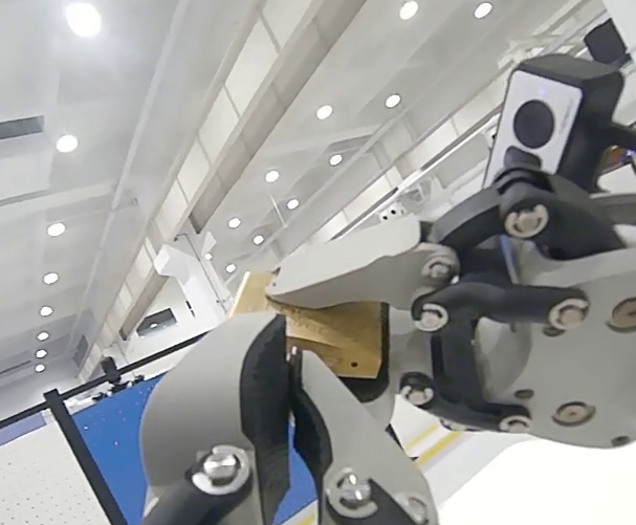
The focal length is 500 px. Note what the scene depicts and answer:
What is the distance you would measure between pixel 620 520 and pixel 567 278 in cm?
45.7

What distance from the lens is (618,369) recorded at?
13.6 cm

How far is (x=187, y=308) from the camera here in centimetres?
1055.8

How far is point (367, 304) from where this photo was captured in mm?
154

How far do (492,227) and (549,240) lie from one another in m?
0.014

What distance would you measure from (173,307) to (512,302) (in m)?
10.874

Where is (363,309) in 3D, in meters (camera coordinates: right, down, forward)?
(0.014, 0.014, 0.153)

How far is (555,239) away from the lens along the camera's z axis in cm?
13.0

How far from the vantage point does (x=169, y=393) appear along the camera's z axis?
94 millimetres

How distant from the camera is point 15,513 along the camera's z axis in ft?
5.766

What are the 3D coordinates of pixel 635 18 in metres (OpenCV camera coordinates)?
(3.167, -2.425, 5.384)

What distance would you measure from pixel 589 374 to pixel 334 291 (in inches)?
3.03

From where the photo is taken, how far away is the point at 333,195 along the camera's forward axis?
10.463 m

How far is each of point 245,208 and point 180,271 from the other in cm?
190.3

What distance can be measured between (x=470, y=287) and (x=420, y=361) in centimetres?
3.7

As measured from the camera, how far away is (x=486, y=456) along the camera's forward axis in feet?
7.474

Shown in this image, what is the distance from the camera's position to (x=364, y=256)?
0.143 meters

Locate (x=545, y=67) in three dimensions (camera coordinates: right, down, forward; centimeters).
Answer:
(8.6, -7.3, 20.5)
